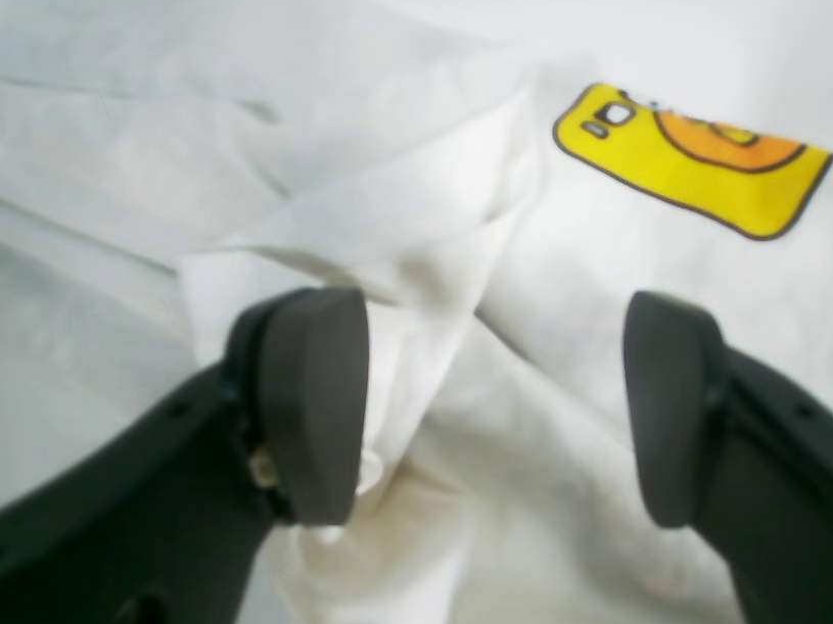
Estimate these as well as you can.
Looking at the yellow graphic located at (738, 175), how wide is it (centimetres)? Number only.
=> 2.7
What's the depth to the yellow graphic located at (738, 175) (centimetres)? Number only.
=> 17.0
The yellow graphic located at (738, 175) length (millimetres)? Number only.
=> 82
